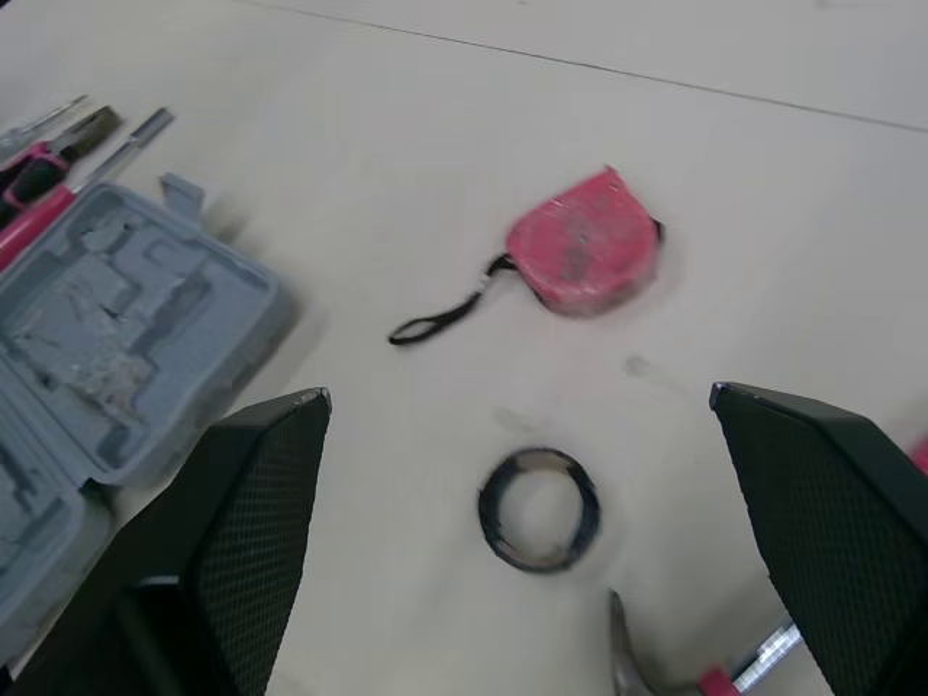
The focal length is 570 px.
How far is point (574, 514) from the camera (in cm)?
20.2
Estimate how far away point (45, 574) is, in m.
0.23
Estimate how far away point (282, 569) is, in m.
0.08
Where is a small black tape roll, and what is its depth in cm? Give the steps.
Pixel: (527, 460)
Edge pixels: (496, 468), (583, 554)
Apparent size = sqrt((583 - 496)**2 + (554 - 468)**2) = 122 px
Physical size ~ 4.3 cm
Distance from the camera = focal length * physical size / apparent size = 570 * 4.3 / 122 = 20.1 cm
